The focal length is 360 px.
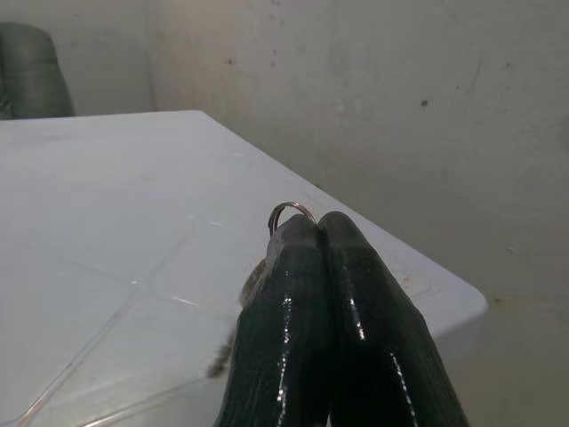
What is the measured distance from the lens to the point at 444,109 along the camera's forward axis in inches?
17.50

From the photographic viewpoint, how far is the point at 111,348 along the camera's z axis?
0.701 ft

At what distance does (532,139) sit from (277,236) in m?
0.382

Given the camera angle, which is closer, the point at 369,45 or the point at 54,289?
the point at 54,289

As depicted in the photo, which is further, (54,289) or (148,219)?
(148,219)

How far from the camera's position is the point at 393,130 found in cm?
51.9

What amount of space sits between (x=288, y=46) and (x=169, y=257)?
57.8 cm

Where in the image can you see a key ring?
[292, 209]

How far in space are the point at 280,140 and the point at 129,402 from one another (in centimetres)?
67.5

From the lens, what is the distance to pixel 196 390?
192mm

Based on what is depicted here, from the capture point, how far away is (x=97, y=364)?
20.3 cm

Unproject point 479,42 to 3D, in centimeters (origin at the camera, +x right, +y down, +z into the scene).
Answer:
(21.4, -18.4, 39.8)

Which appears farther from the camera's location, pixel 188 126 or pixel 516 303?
pixel 188 126

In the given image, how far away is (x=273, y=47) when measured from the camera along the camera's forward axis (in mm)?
776

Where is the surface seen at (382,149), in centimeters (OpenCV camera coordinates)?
(14.6, -8.9, 54.4)

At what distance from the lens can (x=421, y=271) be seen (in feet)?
0.980

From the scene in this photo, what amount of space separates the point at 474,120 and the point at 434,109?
0.056 meters

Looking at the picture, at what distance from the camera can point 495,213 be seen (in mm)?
411
